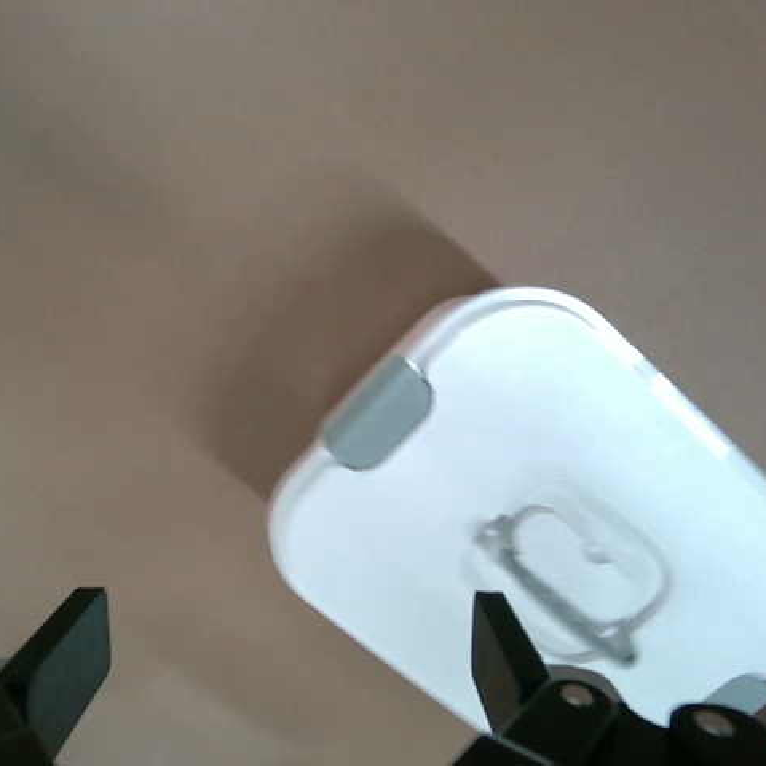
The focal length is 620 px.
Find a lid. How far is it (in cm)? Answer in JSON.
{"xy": [513, 455], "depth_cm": 34.5}
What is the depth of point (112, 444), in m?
0.52
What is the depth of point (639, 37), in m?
0.41
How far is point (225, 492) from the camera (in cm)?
52.8
